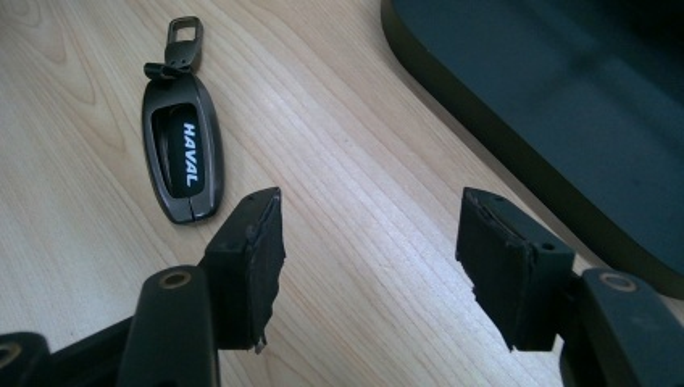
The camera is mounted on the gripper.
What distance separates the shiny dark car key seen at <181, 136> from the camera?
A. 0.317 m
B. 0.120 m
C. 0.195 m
C. 0.195 m
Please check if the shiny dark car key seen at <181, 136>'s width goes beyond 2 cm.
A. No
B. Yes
B. Yes
